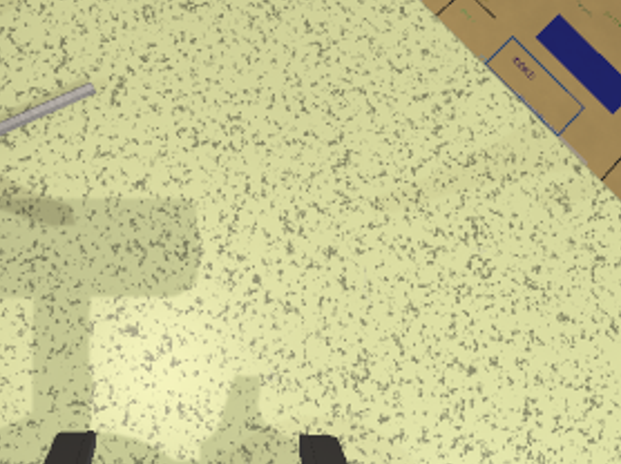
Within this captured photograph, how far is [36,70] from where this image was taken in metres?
0.219

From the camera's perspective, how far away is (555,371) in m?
0.252

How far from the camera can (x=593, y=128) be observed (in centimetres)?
129.4

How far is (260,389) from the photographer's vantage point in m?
0.227

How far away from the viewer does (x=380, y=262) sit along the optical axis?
0.242m

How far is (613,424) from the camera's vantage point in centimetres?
25.5

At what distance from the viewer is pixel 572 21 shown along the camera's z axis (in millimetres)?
1312

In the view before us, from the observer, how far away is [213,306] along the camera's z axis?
0.226m
